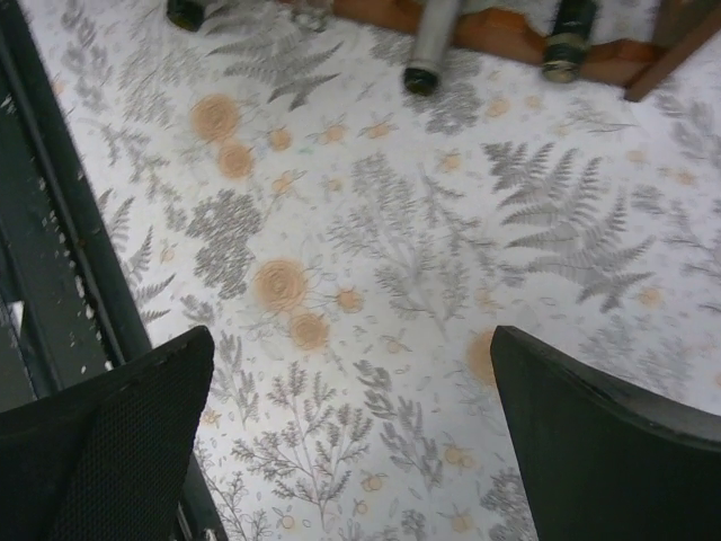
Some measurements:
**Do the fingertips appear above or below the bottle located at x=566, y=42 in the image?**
Below

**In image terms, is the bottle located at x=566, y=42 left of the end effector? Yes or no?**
No

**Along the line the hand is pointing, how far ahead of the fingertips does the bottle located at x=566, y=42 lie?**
Approximately 26.2 centimetres

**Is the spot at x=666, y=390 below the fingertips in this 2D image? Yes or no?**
Yes

